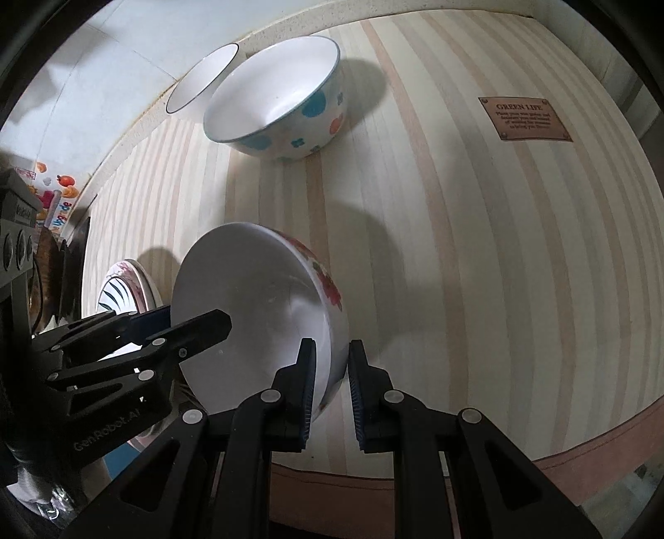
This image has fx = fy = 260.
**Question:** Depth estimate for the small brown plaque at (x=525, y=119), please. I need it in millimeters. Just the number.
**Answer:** 126

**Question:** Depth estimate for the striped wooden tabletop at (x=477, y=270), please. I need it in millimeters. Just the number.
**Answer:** 135

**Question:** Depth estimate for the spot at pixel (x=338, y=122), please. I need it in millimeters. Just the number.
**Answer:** 163

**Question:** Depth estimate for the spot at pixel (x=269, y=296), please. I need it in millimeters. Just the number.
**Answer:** 179

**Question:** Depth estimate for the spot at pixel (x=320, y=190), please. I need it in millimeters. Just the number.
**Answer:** 179

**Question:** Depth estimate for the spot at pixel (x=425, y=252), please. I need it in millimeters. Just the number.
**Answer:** 148

